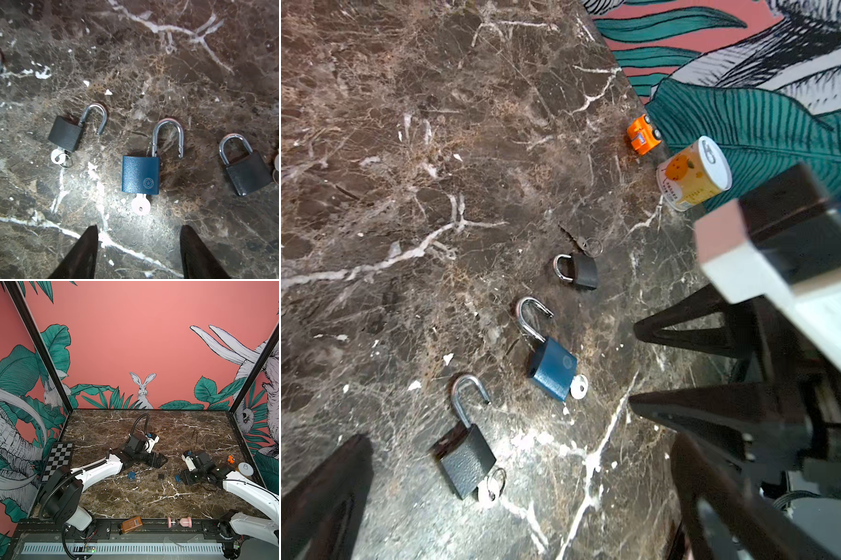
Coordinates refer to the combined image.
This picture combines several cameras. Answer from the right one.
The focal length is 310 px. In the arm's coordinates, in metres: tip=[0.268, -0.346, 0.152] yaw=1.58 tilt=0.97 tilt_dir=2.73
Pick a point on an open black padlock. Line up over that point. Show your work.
Open black padlock: pixel (467, 455)
Spot straight below the gripper: (406, 430)
Offset right in the image ≈ 0.037 m
Offset up in the image ≈ -0.014 m
Image right, in the arm's axes = (cos(yaw), sin(yaw)) = (cos(1.58), sin(1.58)) = (-0.009, 1.000)
Image up, in the arm's axes = (-sin(yaw), cos(yaw)) = (-1.000, -0.009)
Move = offset right × image right + offset up × image up = 0.037 × (-0.009, 1.000) + (-0.014) × (-1.000, -0.009) = (0.014, 0.037) m
Goal = tip + move = (0.268, -0.346) + (0.014, 0.037) = (0.282, -0.309) m
Length of the move = √(0.014² + 0.037²) = 0.040 m
Already lined up (within 0.02 m)? 0.040 ≥ 0.02, so no
